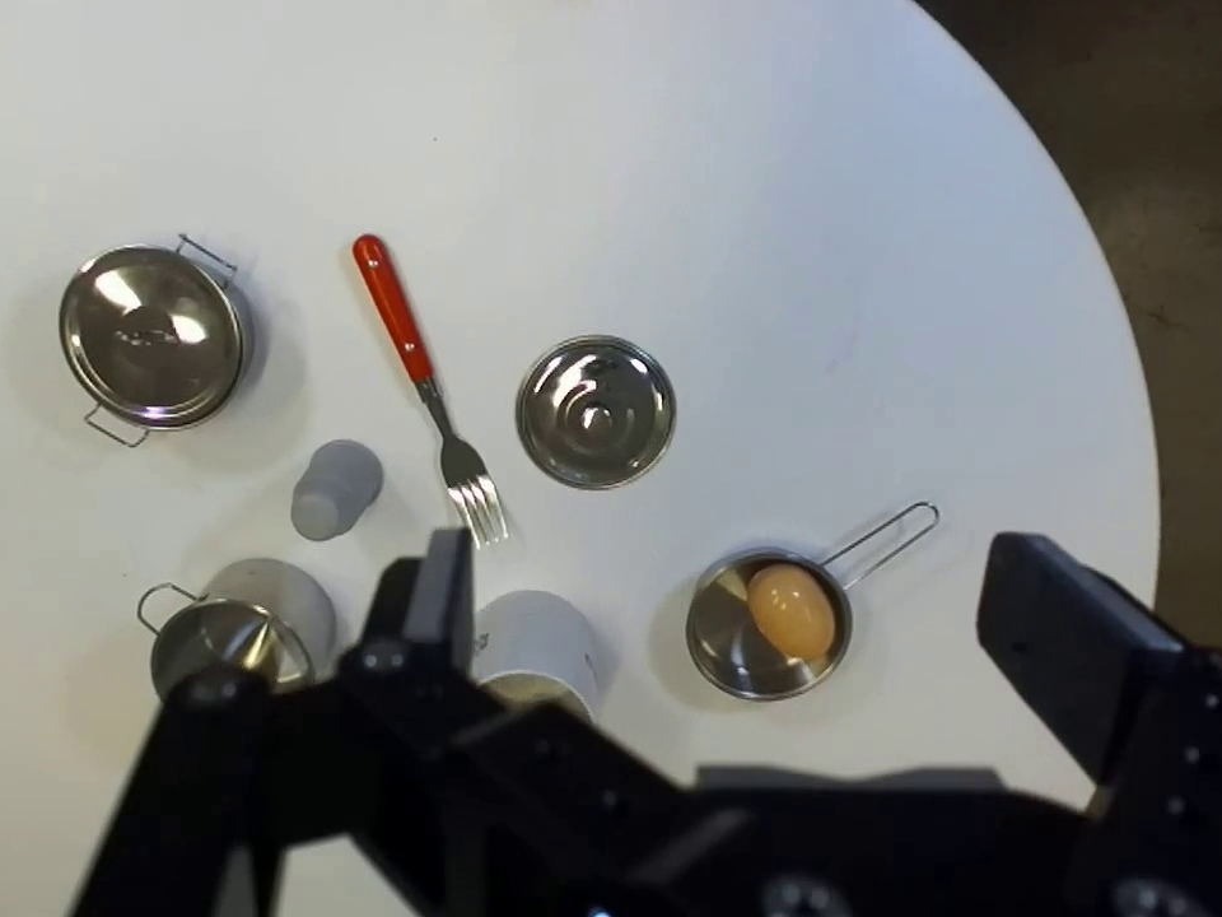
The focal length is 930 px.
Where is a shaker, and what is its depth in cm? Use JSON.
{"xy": [335, 492], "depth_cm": 49.5}
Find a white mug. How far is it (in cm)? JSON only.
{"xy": [532, 666], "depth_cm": 50.0}
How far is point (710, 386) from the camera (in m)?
0.537
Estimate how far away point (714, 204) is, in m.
0.507
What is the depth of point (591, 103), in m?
0.495
